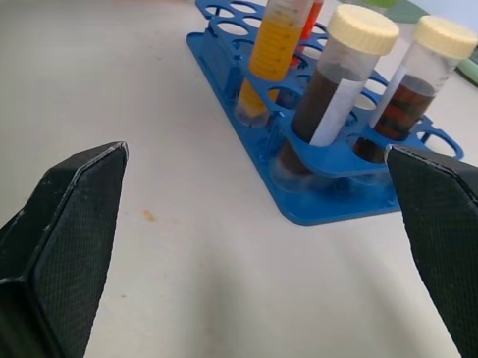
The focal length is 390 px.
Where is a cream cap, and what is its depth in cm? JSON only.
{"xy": [356, 26], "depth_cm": 18.7}
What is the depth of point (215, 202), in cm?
23.2
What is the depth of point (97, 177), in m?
0.081
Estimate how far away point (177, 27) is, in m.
0.412
